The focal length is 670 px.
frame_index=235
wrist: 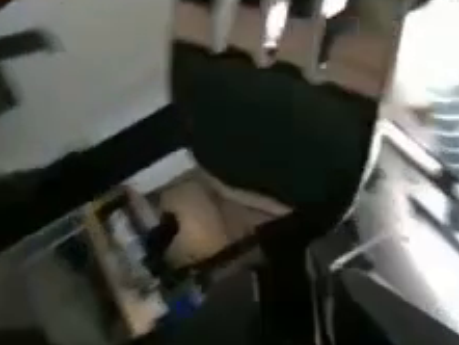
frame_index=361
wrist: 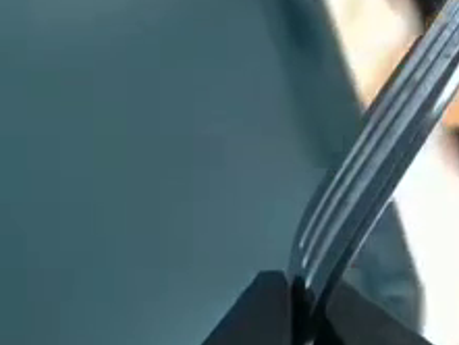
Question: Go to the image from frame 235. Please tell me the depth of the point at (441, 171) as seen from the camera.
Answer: Roughly 138.3 inches

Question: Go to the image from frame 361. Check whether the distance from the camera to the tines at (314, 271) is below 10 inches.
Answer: Yes

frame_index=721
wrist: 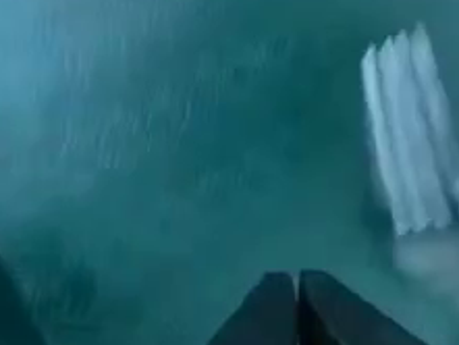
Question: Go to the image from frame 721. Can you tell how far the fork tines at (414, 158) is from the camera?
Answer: Roughly 7.0 inches

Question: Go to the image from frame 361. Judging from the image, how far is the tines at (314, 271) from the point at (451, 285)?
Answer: Roughly 18.2 inches

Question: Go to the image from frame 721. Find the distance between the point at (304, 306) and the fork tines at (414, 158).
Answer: Roughly 3.8 inches

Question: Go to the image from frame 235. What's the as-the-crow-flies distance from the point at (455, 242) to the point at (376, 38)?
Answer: Roughly 141.7 inches

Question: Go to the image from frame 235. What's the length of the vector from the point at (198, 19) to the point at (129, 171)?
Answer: Roughly 21.8 inches

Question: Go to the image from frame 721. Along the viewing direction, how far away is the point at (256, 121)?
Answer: Roughly 6.5 inches

